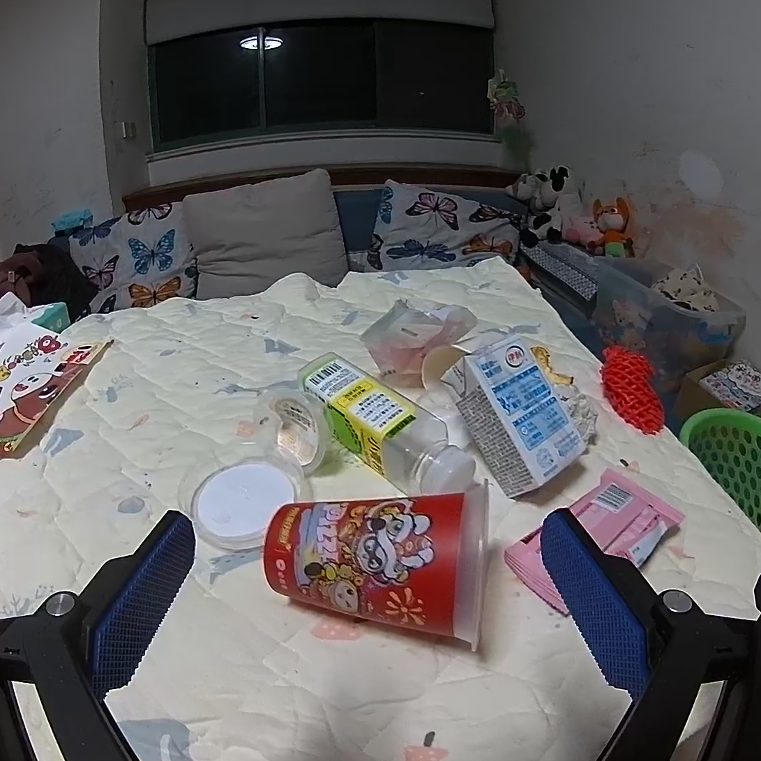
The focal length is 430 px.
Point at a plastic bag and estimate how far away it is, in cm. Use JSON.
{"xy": [418, 330], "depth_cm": 36.5}
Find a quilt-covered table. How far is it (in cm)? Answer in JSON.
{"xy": [240, 700], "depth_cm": 17.9}
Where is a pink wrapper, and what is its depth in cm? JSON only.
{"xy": [610, 540], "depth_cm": 22.5}
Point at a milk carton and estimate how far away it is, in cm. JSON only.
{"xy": [523, 411], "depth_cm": 29.2}
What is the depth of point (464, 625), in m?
0.171
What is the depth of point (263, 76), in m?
1.944
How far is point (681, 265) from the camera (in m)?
1.057
